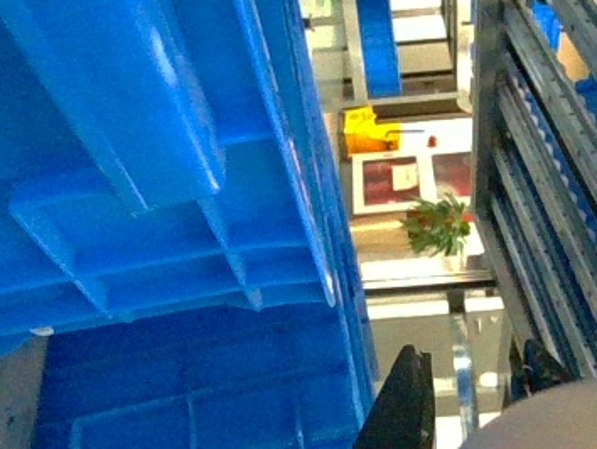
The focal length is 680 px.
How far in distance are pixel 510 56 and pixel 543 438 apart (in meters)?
1.034

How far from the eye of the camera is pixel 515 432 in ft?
0.250

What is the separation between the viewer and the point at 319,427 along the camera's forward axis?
12.83 inches

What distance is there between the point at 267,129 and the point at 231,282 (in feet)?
0.248

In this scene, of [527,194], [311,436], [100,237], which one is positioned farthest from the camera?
[527,194]

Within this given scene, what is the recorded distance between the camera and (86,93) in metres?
0.134

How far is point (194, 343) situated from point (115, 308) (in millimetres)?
146

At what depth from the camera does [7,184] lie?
0.181 metres

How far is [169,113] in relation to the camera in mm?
143

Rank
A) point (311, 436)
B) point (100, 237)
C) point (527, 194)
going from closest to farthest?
point (100, 237) < point (311, 436) < point (527, 194)

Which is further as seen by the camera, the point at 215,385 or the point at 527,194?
the point at 527,194

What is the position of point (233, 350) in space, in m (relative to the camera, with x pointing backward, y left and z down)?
(-0.362, 0.033, 0.065)

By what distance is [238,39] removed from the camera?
146 millimetres

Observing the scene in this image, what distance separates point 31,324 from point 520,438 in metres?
0.186

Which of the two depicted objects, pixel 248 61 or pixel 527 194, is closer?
pixel 248 61

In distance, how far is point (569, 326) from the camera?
92.6 cm

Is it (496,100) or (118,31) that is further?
(496,100)

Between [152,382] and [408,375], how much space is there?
0.936ft

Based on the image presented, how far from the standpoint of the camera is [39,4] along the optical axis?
118 mm

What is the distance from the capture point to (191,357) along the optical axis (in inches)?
14.32

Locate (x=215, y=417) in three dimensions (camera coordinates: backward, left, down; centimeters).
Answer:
(-34.3, 4.0, 9.4)

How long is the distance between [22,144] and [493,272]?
1141 mm

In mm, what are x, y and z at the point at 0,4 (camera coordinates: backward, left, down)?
(-116, 47, -36)
